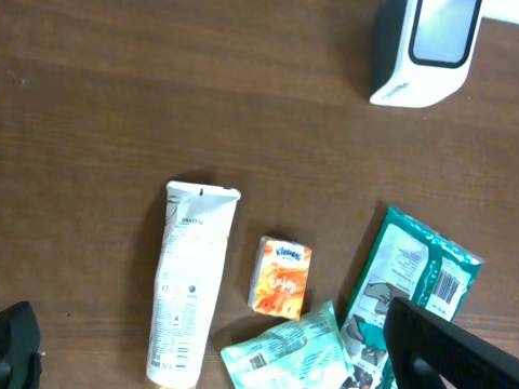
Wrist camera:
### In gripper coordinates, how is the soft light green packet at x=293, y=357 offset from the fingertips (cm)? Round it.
Right 8 cm, down 22 cm, forward 17 cm.

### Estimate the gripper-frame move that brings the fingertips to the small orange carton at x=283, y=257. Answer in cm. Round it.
Right 7 cm, down 14 cm, forward 22 cm.

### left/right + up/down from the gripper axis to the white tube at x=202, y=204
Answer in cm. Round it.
Left 1 cm, down 9 cm.

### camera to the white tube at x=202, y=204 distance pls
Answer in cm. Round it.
Roughly 35 cm.

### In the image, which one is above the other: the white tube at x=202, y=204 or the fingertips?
The white tube at x=202, y=204.

